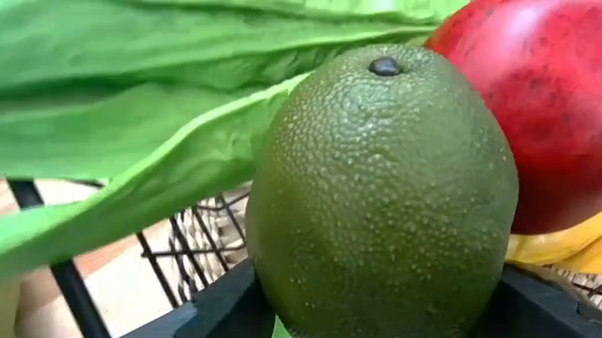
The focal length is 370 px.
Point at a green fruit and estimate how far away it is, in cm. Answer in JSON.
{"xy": [381, 205], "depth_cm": 6.6}
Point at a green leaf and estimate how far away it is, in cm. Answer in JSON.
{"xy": [199, 164], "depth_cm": 9.6}
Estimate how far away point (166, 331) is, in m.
0.061
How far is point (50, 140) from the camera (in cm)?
9.5
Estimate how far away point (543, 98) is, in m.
0.090
